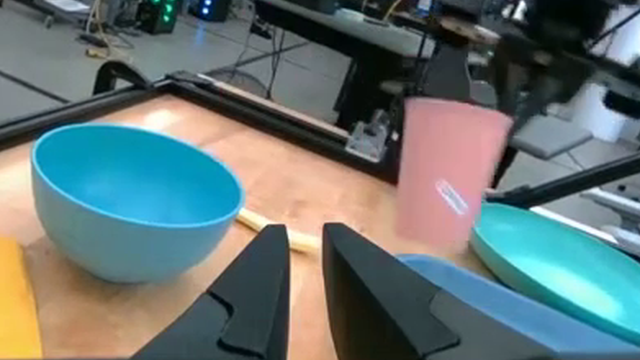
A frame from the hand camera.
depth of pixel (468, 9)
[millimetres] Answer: 455 mm or so.
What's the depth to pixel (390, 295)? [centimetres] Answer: The depth is 7.6 cm.
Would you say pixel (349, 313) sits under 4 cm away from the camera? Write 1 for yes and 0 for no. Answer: 0
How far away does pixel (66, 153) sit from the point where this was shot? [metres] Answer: Looks like 0.386 m.
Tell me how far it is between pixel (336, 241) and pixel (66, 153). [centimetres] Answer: Around 35.1 cm, point to point.
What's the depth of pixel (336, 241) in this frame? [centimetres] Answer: About 9.8 cm from the camera.
